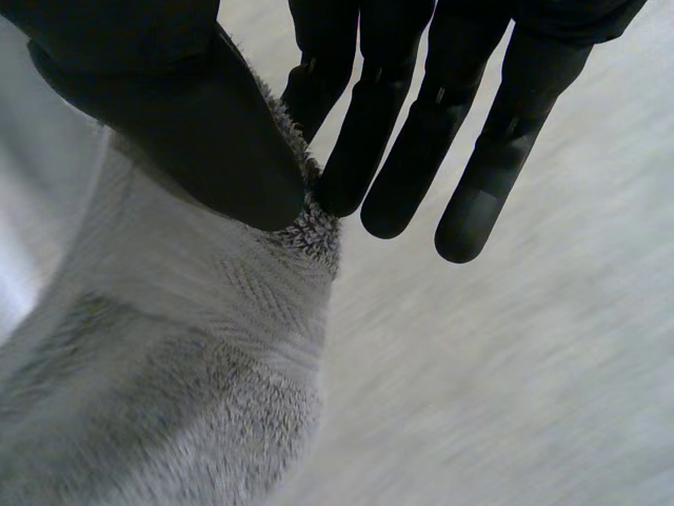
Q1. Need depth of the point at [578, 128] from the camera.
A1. 58.1 centimeters.

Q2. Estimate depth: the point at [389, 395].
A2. 55.5 centimeters.

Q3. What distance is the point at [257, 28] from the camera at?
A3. 61.9 centimeters.

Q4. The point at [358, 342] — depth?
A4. 56.4 centimeters.

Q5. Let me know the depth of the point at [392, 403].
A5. 55.4 centimeters.

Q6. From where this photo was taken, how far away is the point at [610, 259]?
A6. 56.1 centimeters.

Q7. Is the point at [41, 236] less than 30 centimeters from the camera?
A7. No.

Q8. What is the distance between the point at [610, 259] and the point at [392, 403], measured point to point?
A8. 35.5 centimeters.

